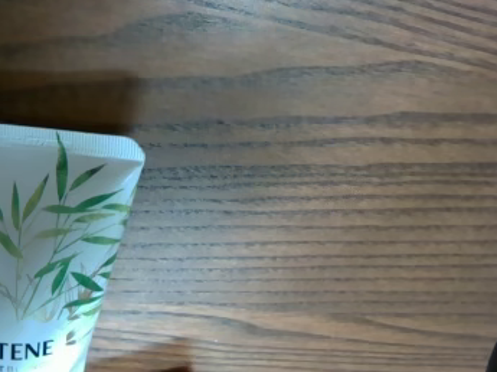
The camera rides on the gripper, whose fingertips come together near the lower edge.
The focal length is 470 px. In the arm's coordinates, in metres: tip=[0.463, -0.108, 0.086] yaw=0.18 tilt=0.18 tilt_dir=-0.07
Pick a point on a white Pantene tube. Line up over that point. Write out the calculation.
White Pantene tube: at (18, 192)
Spot straight below the gripper: (188, 174)
Gap right in the image ≈ -0.053 m
Gap up in the image ≈ 0.009 m (measured in the arm's xy plane; from this camera angle, the point appears below the landing spot)
Image right, in the arm's axes = (cos(yaw), sin(yaw)) = (cos(0.18), sin(0.18)) = (0.984, 0.179)
Image up, in the arm's axes = (-sin(yaw), cos(yaw)) = (-0.179, 0.984)
Move = gap right × image right + gap up × image up = -0.053 × (0.984, 0.179) + 0.009 × (-0.179, 0.984) = (-0.054, -0.001) m
Target = tip + move = (0.463, -0.108) + (-0.054, -0.001) = (0.409, -0.109) m
Length of the move = √((-0.054)² + (-0.001)²) = 0.054 m
Lined up to begin with (within 0.02 m)? 0.054 ≥ 0.02, so no
